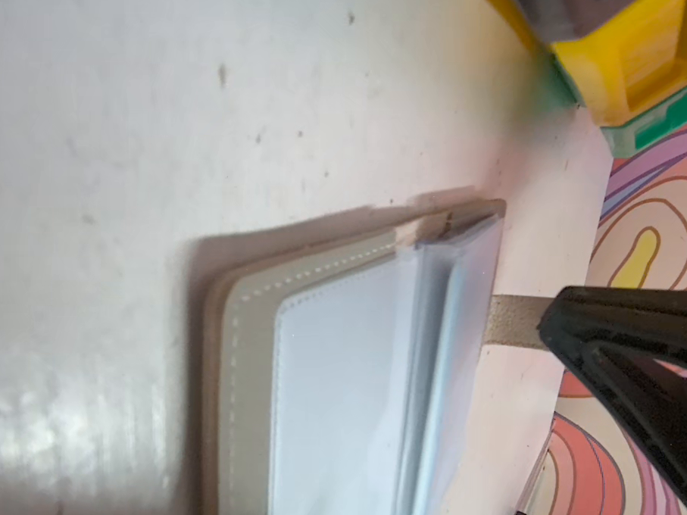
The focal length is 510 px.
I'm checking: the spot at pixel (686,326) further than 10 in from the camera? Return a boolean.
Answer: false
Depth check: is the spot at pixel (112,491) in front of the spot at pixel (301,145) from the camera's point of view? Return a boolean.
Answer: true
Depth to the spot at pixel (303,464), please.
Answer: ~3.7 in
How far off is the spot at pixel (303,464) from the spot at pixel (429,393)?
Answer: ~2.5 in
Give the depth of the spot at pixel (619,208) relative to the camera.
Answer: ~26.7 in
